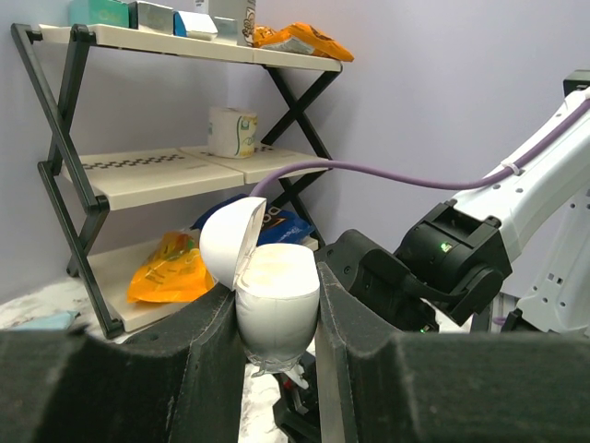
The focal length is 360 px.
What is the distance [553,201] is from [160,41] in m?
0.475

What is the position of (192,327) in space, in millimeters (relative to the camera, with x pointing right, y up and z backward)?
(-24, -23, -83)

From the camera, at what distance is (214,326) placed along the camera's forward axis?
85mm

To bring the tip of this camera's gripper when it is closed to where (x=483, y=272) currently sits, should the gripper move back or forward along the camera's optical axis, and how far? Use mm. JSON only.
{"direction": "forward", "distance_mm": 128}

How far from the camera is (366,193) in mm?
861

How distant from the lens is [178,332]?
0.261 feet

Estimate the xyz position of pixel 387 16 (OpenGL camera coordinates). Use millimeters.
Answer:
(183, 426, -727)

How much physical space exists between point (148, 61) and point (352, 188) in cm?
52.0

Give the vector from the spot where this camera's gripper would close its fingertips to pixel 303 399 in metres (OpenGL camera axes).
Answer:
(0.011, -0.118, -0.135)

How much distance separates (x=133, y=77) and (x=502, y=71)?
70.3 centimetres

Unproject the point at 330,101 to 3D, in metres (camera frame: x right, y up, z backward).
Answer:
(0.077, 0.289, -0.842)

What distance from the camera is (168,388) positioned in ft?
0.180

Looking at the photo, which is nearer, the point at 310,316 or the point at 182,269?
the point at 310,316

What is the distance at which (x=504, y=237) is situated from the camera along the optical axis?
11.52 inches

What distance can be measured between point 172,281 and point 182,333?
54.4 cm

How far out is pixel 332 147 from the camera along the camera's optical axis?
87.0cm

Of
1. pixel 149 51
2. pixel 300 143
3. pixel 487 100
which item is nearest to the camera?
pixel 149 51

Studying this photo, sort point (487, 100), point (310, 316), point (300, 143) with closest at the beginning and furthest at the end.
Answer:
point (310, 316)
point (487, 100)
point (300, 143)

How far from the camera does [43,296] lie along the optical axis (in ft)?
2.091

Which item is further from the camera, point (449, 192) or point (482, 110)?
point (449, 192)

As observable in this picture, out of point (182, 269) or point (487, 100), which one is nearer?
point (182, 269)

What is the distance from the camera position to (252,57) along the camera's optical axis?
1.850 ft

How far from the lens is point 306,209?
0.936 meters

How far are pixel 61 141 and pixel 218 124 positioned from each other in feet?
1.020

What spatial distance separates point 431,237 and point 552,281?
223 millimetres

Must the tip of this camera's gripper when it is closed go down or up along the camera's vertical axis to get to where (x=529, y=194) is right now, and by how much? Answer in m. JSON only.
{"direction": "up", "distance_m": 0.045}

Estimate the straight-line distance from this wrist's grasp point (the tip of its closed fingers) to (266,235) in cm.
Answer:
65.7
